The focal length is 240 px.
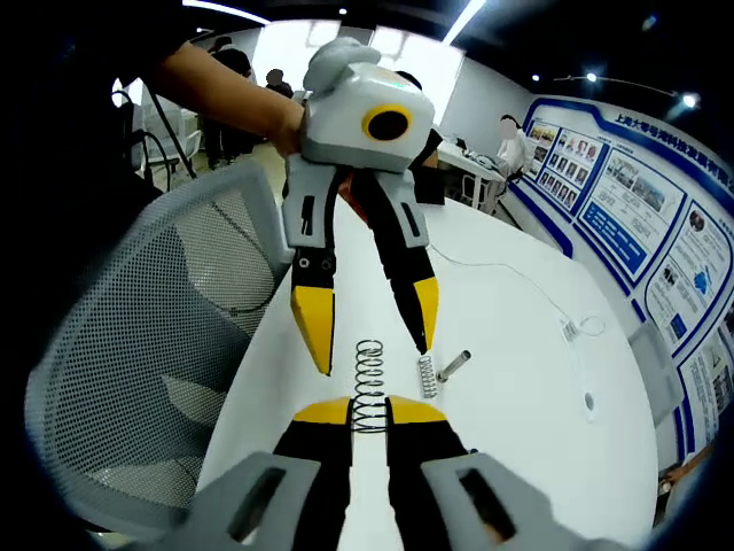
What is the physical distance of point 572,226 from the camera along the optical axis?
205.9 cm

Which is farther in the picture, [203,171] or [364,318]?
[203,171]

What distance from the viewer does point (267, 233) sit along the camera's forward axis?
321 mm

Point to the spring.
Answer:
(367, 372)

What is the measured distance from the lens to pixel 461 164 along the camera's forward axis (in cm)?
184.0

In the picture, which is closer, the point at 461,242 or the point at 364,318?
the point at 364,318

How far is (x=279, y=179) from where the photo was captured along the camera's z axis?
2.255 meters

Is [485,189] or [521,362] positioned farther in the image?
[485,189]

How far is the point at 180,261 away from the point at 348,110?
0.765ft

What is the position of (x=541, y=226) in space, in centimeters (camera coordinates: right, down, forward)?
(236.0, -79.5, 267.3)

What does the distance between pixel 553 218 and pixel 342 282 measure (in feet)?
10.893

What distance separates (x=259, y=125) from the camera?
185mm

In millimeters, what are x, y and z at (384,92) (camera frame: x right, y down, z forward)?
(7, -97, 94)

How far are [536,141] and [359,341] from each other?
4.476m

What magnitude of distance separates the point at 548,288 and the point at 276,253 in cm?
66.5

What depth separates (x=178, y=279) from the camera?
0.206m

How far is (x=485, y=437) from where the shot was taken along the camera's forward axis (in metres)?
0.226

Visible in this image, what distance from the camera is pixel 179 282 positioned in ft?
0.687
